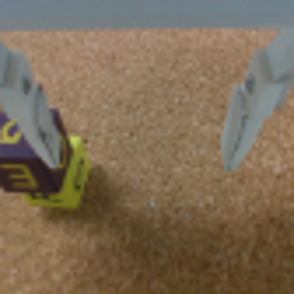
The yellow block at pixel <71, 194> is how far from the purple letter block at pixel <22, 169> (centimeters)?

Roughly 4.5cm in a straight line.

